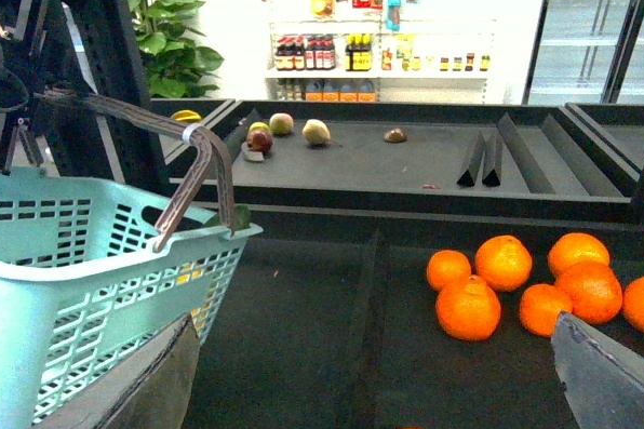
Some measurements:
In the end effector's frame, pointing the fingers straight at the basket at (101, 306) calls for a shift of 18.0 centimetres to the left and 14.0 centimetres down.
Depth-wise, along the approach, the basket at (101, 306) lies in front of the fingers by 17.0 centimetres.
